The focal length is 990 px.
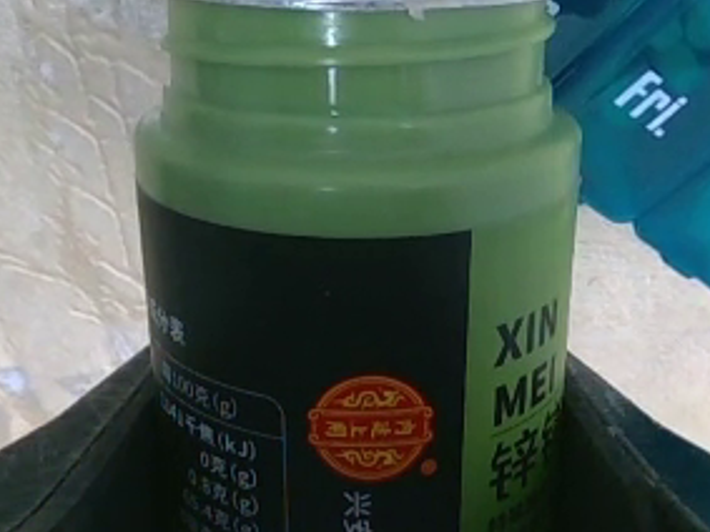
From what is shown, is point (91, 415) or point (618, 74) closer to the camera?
point (91, 415)

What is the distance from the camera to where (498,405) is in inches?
4.02

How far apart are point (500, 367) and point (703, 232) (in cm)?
7.6

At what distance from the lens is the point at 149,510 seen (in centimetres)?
11.6

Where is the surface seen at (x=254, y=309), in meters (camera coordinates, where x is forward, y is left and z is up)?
(0.096, 0.010, -0.004)

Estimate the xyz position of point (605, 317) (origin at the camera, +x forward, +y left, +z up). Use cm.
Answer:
(20.9, -5.3, -1.1)

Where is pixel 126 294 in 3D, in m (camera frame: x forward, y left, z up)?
(0.198, 0.045, -0.006)

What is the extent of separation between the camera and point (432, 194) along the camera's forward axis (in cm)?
9.0

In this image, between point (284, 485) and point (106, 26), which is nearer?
point (284, 485)

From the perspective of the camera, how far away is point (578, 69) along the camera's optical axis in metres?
0.139

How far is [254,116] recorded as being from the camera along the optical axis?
0.092 metres

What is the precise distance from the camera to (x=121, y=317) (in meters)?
0.203

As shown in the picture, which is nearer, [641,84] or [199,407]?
[199,407]

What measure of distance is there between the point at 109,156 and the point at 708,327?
130 mm

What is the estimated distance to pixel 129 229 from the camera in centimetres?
18.7

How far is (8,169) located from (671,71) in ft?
0.371

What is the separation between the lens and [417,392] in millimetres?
98

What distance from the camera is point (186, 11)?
0.308 feet

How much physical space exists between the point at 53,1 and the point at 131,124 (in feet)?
0.082

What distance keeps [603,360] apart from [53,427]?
14.2 cm

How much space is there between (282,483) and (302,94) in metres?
0.040
